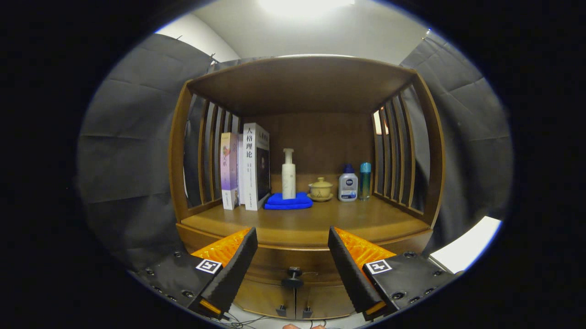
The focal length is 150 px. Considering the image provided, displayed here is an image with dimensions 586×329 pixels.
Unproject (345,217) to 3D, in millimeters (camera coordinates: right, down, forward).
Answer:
(115, 126, 325)

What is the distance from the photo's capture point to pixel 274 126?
21.81 inches

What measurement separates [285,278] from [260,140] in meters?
0.391

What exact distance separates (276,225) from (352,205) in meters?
0.240

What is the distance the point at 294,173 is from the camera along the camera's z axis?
1.504 ft

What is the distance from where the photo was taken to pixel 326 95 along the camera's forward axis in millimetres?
380

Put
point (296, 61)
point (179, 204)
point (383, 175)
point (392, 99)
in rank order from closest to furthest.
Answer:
point (296, 61) → point (179, 204) → point (392, 99) → point (383, 175)

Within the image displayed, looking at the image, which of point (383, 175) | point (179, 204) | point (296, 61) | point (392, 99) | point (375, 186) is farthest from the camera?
point (375, 186)

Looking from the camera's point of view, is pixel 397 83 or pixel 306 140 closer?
pixel 397 83

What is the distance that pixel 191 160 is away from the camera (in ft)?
2.388

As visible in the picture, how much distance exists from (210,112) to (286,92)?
24.0 centimetres

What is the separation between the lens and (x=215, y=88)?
282 mm

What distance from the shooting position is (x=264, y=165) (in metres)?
0.456

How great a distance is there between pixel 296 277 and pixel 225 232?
159 mm

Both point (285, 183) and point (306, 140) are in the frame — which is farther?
point (306, 140)

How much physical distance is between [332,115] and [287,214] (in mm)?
439

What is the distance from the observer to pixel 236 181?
0.390m

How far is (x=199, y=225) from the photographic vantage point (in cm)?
24.0

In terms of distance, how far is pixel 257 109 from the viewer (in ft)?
1.584

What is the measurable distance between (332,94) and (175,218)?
0.977m

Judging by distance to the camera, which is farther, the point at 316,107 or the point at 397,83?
the point at 316,107

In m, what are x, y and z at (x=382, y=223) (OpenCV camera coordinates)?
(0.183, 0.130, 0.265)

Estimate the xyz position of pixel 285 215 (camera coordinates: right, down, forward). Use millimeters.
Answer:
(-26, 124, 342)
